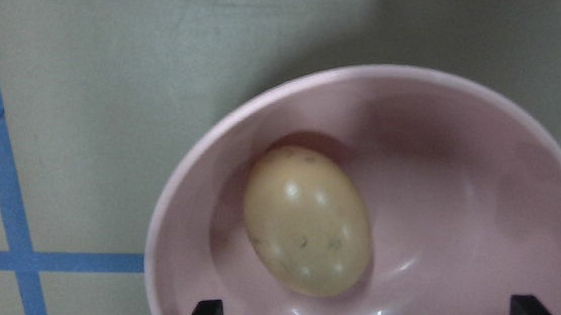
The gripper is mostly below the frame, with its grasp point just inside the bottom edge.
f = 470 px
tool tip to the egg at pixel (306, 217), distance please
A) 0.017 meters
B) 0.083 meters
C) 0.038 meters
C
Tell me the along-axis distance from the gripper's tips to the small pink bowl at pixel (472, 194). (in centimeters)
1.9 centimeters
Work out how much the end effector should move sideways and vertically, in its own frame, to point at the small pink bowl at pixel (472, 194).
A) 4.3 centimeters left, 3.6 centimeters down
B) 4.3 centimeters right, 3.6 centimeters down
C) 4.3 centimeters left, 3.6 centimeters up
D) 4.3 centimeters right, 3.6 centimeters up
D
